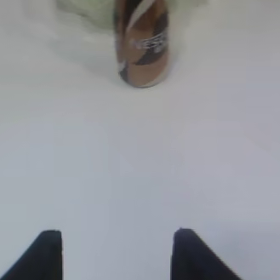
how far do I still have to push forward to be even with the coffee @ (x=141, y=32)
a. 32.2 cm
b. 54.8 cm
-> a.
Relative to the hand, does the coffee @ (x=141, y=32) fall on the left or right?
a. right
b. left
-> a.
